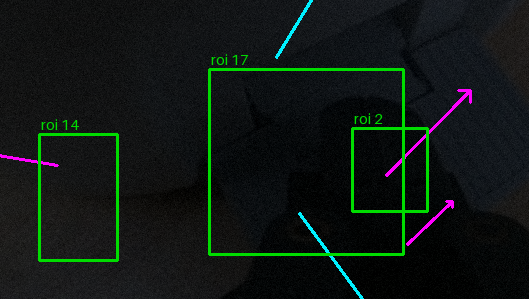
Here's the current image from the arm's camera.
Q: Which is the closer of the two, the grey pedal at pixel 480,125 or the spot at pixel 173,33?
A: The spot at pixel 173,33.
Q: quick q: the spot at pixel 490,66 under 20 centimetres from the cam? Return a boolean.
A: True
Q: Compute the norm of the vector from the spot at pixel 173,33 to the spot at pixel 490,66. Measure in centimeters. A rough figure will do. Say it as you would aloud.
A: Eight centimetres.
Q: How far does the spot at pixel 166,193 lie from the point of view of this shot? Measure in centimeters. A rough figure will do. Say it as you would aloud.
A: Thirteen centimetres.
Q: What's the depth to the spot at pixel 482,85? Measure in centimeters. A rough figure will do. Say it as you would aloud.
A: Twelve centimetres.
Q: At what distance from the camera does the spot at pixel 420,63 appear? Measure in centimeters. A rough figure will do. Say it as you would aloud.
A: Eleven centimetres.
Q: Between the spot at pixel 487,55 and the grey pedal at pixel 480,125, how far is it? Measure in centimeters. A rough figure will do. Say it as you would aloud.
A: Two centimetres.
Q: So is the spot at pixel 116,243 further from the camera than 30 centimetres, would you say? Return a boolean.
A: False
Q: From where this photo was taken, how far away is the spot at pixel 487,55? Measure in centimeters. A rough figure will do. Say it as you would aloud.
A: Twelve centimetres.
